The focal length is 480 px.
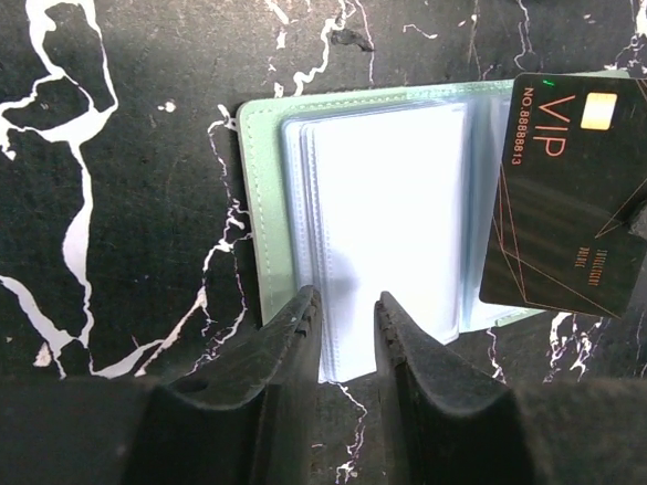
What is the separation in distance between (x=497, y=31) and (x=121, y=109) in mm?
128

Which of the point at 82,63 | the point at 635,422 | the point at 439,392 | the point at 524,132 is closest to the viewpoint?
the point at 635,422

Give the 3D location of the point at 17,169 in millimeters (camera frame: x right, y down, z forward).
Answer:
(-80, -19, 129)

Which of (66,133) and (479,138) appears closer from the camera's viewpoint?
(66,133)

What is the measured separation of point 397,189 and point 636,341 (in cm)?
20.5

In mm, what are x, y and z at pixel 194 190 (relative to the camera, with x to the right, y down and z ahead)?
(-39, -16, 147)

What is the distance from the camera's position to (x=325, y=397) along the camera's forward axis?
0.192m

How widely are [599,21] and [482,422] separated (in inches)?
7.83

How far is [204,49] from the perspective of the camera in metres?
0.135

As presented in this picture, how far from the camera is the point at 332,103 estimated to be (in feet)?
0.494

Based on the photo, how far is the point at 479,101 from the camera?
0.540 ft

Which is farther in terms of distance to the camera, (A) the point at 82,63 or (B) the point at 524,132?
(B) the point at 524,132

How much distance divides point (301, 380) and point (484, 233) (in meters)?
0.103

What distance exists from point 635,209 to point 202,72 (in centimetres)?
14.2

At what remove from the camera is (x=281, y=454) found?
78 millimetres

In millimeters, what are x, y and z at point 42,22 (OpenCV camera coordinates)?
(-69, -54, 120)

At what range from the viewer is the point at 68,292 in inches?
5.65

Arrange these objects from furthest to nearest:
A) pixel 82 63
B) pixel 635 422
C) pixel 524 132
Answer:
pixel 524 132 > pixel 82 63 > pixel 635 422

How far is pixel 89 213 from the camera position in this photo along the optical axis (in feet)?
0.454

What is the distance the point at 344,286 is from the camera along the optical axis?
161mm

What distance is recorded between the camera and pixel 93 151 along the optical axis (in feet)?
0.438

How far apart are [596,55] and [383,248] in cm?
12.2

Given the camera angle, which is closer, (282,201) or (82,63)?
(82,63)
